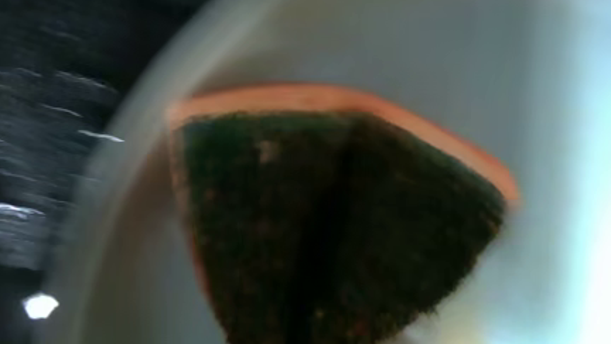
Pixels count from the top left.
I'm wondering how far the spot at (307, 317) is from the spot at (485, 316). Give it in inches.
2.1
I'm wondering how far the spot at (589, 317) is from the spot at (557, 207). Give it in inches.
1.1
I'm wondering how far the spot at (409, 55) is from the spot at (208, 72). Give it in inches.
1.7
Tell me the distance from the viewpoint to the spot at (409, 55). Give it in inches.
3.9
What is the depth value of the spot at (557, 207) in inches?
4.4
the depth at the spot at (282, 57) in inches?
3.7
